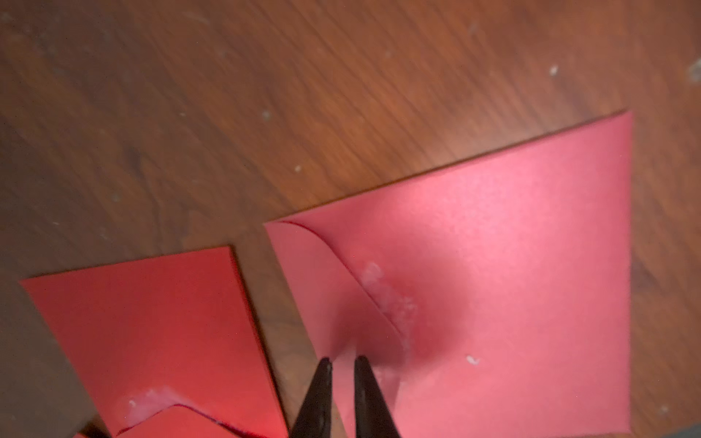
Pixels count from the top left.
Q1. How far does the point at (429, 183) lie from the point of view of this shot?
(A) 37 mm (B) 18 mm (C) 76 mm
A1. (C) 76 mm

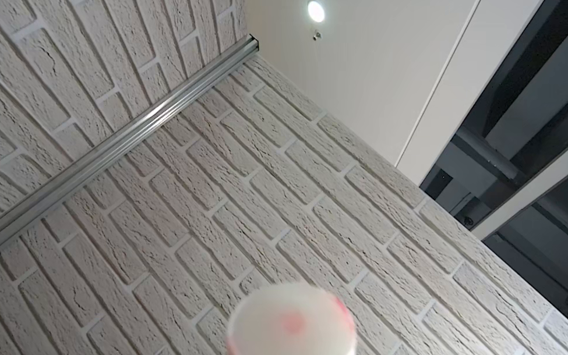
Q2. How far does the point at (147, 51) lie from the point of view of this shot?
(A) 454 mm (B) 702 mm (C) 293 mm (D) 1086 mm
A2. (B) 702 mm

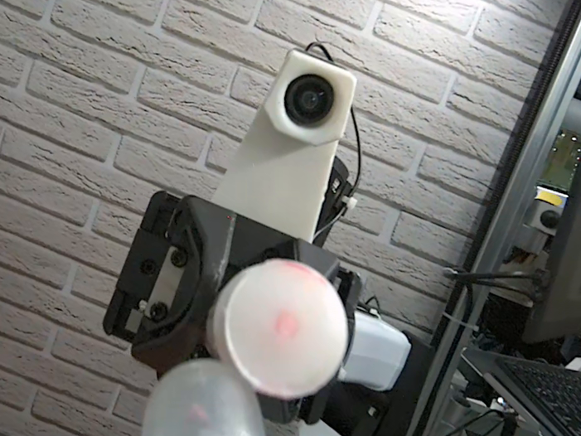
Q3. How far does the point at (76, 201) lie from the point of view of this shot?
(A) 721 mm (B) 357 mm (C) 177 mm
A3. (A) 721 mm

